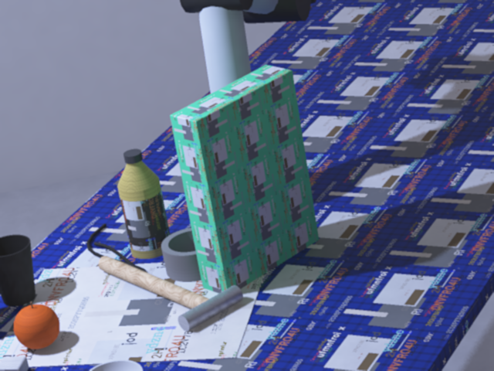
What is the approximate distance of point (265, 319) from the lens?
2.720m

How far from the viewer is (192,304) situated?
9.064 feet

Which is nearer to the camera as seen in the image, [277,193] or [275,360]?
[275,360]

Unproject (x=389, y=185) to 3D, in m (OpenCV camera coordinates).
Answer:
(0.244, -0.001, 3.078)

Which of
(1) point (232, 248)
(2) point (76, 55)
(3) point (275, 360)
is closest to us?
(3) point (275, 360)

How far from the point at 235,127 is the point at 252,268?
0.781ft

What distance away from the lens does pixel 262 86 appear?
2.764 metres

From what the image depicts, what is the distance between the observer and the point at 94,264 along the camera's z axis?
2981mm

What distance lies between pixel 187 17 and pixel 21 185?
74.9cm

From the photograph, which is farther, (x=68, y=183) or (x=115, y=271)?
(x=68, y=183)

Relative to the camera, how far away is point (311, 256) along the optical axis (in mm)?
2885

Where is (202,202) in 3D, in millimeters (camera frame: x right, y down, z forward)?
(-68, 25, 2747)

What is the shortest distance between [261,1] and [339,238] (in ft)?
1.375

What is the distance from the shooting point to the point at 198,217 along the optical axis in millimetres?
2771

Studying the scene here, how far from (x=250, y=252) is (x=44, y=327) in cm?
34.7

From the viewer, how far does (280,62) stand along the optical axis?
3.688 metres

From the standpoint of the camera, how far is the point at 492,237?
284.4 cm

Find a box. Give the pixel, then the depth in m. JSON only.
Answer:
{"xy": [245, 178], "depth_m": 2.777}
